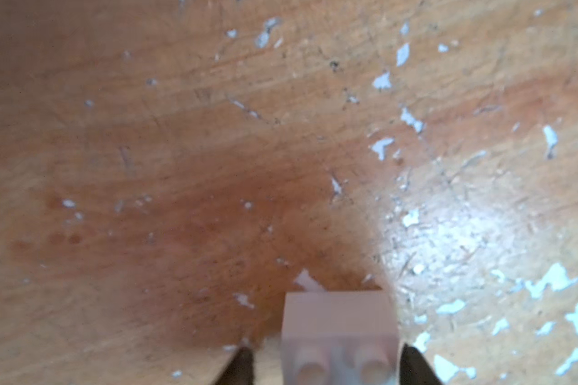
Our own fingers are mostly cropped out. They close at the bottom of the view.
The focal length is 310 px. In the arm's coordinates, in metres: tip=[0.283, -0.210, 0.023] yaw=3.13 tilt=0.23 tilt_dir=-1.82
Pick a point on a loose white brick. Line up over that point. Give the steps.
Loose white brick: at (335, 378)
Going straight down, the gripper lands at: (322, 361)
Gap right in the image ≈ 0.003 m
Gap up in the image ≈ 0.005 m (measured in the arm's xy plane; from this camera angle, the point appears below the landing spot)
Image right, in the arm's axes = (cos(yaw), sin(yaw)) = (cos(3.13), sin(3.13)) = (-1.000, 0.012)
Image up, in the arm's axes = (-sin(yaw), cos(yaw)) = (-0.012, -1.000)
Move = gap right × image right + gap up × image up = 0.003 × (-1.000, 0.012) + 0.005 × (-0.012, -1.000) = (-0.003, -0.005) m
Goal = tip + move = (0.283, -0.210) + (-0.003, -0.005) = (0.280, -0.215) m
Length of the move = √((-0.003)² + (-0.005)²) = 0.006 m
Already lined up (within 0.02 m)? 0.006 < 0.02, so yes
